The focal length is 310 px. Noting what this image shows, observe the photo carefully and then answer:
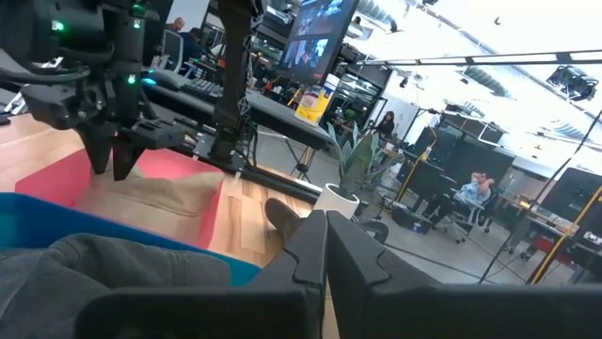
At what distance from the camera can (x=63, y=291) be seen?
179 millimetres

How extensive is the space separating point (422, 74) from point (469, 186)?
1.863m

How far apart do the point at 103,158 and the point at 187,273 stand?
241mm

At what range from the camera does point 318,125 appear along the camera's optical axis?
1.254 m

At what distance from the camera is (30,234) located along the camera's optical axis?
26.7cm

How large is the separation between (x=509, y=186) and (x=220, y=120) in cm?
468.9

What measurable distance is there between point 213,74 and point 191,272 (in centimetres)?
373.2

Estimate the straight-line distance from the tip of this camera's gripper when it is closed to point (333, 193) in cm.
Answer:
62.8

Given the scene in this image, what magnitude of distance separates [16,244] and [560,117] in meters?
5.534

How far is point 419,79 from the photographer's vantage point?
15.742 ft

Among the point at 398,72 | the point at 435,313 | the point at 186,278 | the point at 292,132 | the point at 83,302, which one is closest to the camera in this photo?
the point at 435,313

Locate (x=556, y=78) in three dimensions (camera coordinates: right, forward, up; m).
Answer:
(3.478, 4.050, 1.246)

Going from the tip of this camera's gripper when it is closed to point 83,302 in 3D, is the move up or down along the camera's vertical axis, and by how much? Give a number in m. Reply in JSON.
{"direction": "down", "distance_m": 0.060}

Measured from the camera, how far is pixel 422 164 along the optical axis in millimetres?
4628

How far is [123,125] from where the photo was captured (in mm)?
358

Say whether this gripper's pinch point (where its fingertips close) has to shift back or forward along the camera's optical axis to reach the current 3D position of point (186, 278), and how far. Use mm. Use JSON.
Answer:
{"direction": "forward", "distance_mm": 146}

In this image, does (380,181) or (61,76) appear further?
(380,181)

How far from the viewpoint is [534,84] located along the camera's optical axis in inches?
165.73

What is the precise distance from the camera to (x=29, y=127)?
1.712ft

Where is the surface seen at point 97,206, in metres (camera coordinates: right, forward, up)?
(-0.265, 0.398, -0.047)

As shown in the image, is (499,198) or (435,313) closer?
(435,313)

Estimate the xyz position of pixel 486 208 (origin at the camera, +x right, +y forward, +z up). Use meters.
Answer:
(2.683, 4.292, -0.529)

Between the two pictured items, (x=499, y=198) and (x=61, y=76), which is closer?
(x=61, y=76)

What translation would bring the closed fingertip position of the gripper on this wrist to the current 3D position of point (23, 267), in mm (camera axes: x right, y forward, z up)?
(-176, 73, -40)

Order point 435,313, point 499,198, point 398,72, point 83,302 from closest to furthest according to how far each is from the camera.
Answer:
point 435,313, point 83,302, point 499,198, point 398,72

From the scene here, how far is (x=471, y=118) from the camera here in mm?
4562

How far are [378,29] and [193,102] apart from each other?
4.704 meters
